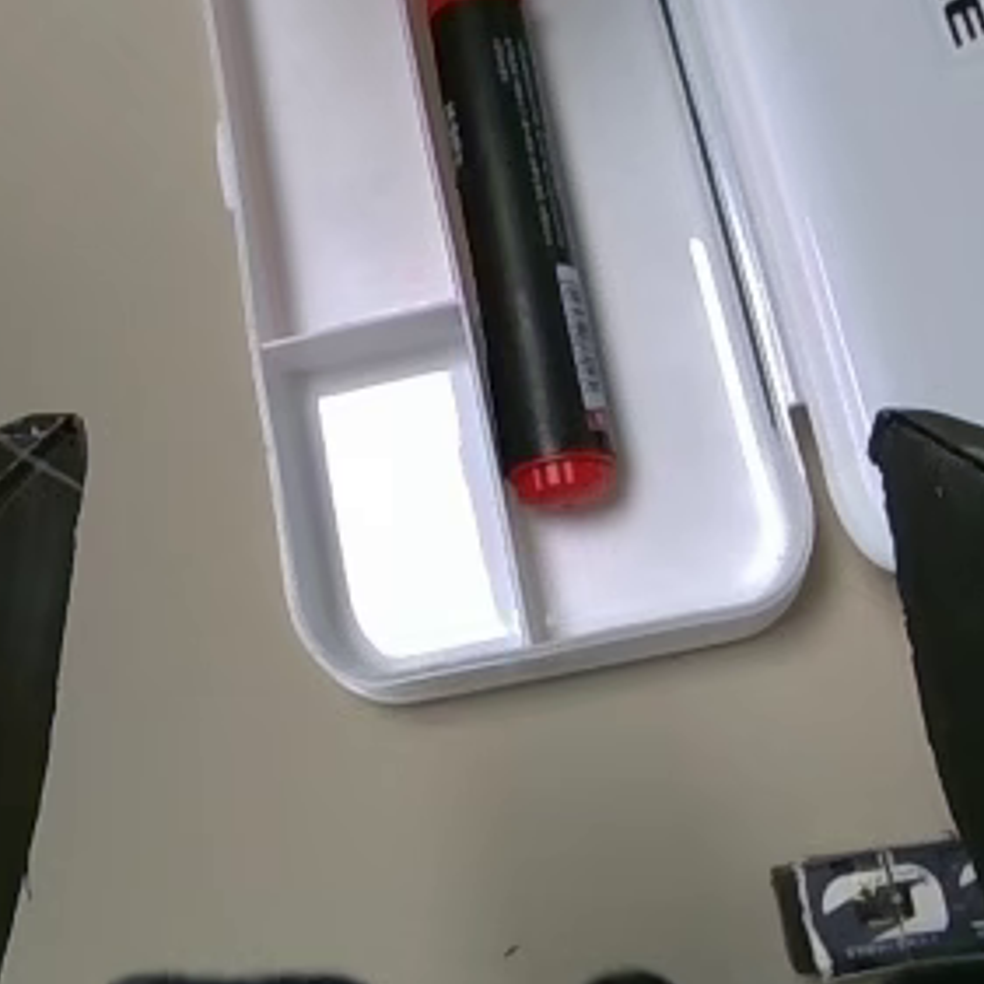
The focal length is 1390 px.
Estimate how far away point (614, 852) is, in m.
0.218
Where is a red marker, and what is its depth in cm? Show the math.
Location: (537, 323)
Opposite edges: (460, 195), (554, 180)
Size in the image = sqrt((554 - 460)^2 + (195 - 180)^2) = 95 px
Physical size: about 1.6 cm
Depth = focal length * physical size / size in the image = 1390 * 1.6 / 95 = 23.4 cm
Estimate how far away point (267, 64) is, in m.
0.270
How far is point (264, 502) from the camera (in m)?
0.247
